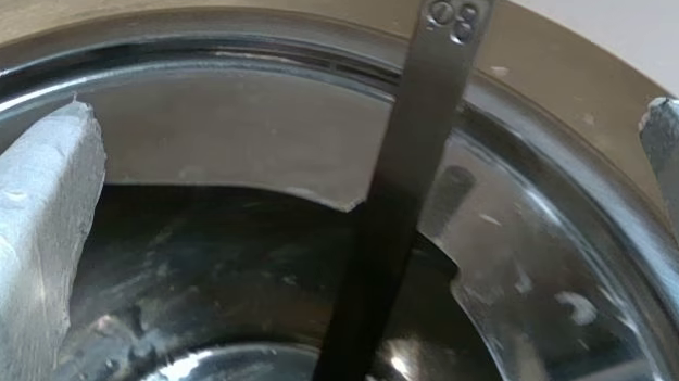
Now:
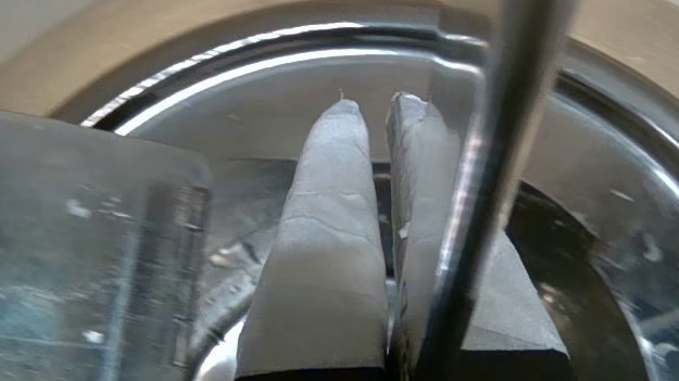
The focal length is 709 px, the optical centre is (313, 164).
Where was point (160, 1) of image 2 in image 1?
out of view
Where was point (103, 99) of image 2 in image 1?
out of view
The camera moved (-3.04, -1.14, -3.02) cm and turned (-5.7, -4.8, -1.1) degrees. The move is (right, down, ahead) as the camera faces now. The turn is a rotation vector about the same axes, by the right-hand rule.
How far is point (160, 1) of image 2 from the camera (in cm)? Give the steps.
In image 1: out of view, so can't triangulate
Estimated depth ≈ 23.8 cm
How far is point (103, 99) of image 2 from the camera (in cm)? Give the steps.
In image 1: out of view, so can't triangulate
Estimated depth ≈ 22.2 cm
